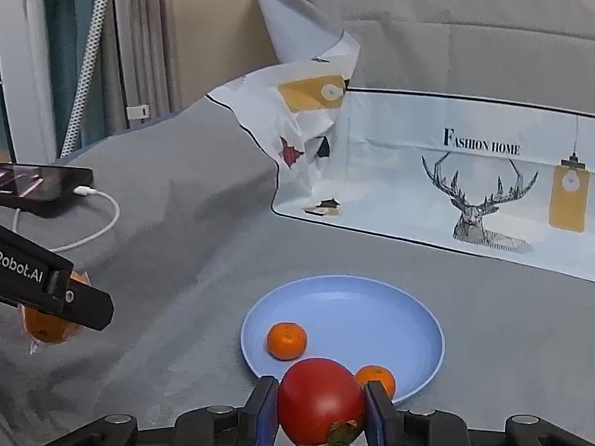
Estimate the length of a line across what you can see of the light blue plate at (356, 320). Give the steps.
Real size ≈ 19.5 cm
Opposite edges: (247, 314), (443, 353)
Size in pixels = sqrt((443 - 247)^2 + (353 - 314)^2) = 200 px
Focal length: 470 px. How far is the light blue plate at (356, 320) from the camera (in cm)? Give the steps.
Depth = focal length * real size / size in pixels = 470 * 19.5 / 200 = 45.8 cm
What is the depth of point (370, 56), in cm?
70.0
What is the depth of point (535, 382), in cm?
41.5
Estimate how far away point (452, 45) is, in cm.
65.1
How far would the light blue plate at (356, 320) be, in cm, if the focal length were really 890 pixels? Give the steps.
Depth = focal length * real size / size in pixels = 890 * 19.5 / 200 = 86.8 cm
